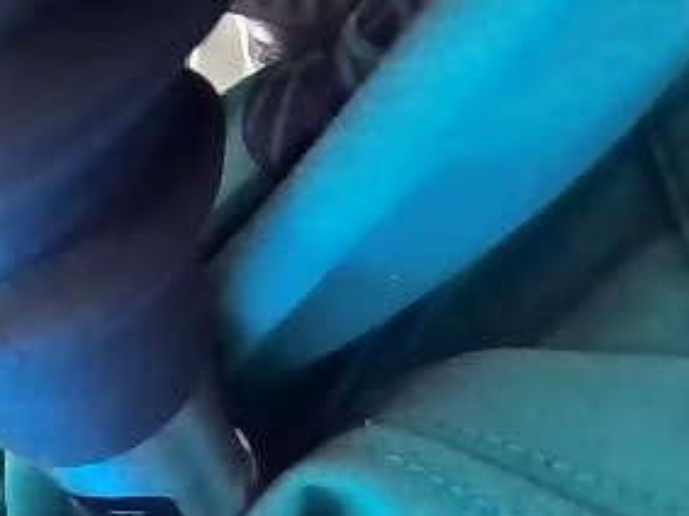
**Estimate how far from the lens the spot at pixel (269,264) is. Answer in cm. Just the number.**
7.7

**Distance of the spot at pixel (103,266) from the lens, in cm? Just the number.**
5.5

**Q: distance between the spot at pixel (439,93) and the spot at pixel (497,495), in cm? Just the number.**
3.8

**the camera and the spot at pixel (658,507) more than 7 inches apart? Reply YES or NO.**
NO

